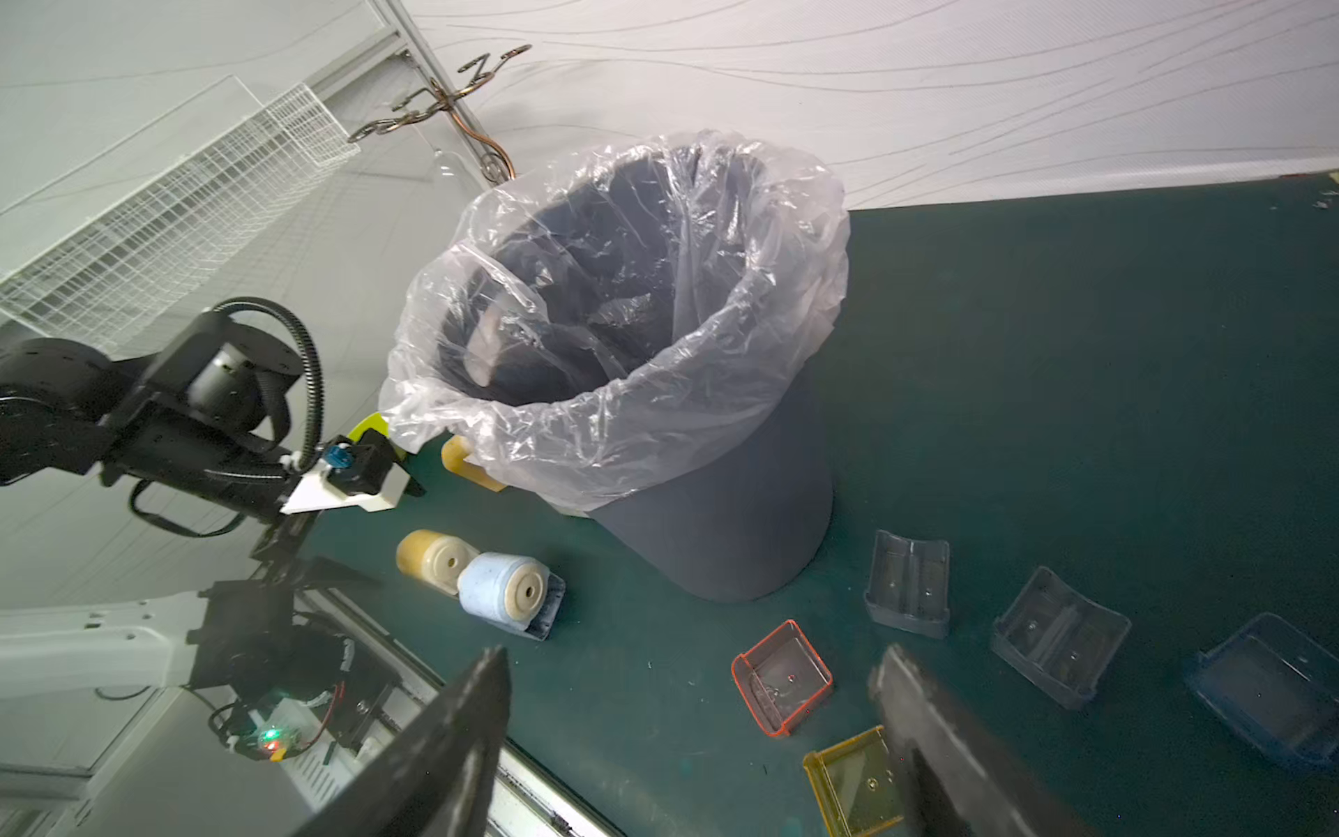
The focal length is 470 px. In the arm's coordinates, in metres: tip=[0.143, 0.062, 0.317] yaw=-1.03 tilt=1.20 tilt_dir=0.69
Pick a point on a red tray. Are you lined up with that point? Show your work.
Red tray: at (782, 677)
Going straight down, the gripper lands at: (858, 793)
Error right in the picture ≈ -0.044 m
Error up in the picture ≈ 0.069 m
Picture right, in the arm's axes = (cos(yaw), sin(yaw)) = (cos(-1.03), sin(-1.03)) = (0.515, -0.857)
Picture up, in the arm's axes = (-sin(yaw), cos(yaw)) = (0.857, 0.515)
Move = error right × picture right + error up × picture up = -0.044 × (0.515, -0.857) + 0.069 × (0.857, 0.515) = (0.036, 0.073) m
Target = tip + move = (0.143, 0.062) + (0.036, 0.073) = (0.179, 0.135) m
Length of the move = √(0.036² + 0.073²) = 0.081 m
Lined up (within 0.02 m)? 0.081 ≥ 0.02, so no
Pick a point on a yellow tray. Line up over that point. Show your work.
Yellow tray: at (851, 791)
Going straight down, the gripper lands at: (858, 793)
Error right in the picture ≈ -0.004 m
Error up in the picture ≈ 0.001 m
Picture right, in the arm's axes = (cos(yaw), sin(yaw)) = (cos(-1.03), sin(-1.03)) = (0.515, -0.857)
Picture up, in the arm's axes = (-sin(yaw), cos(yaw)) = (0.857, 0.515)
Move = error right × picture right + error up × picture up = -0.004 × (0.515, -0.857) + 0.001 × (0.857, 0.515) = (-0.001, 0.004) m
Target = tip + move = (0.143, 0.062) + (-0.001, 0.004) = (0.142, 0.066) m
Length of the move = √((-0.001)² + 0.004²) = 0.004 m
Lined up already (within 0.02 m)? 0.004 < 0.02, so yes
